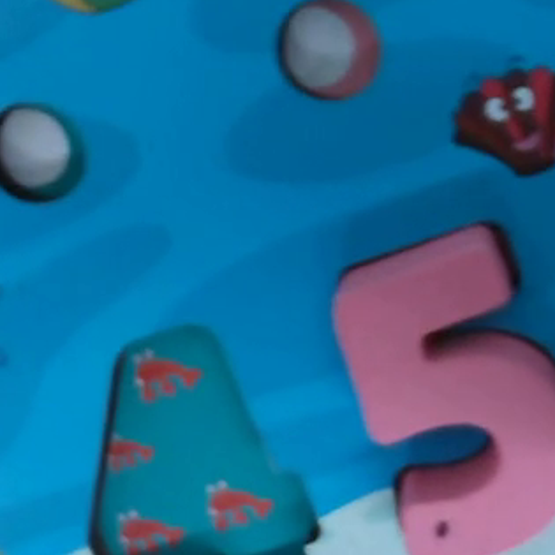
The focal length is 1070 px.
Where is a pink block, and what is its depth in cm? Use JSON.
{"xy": [420, 381], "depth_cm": 12.6}
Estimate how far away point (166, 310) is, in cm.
13.3
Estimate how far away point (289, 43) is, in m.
0.126
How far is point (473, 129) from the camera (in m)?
0.127
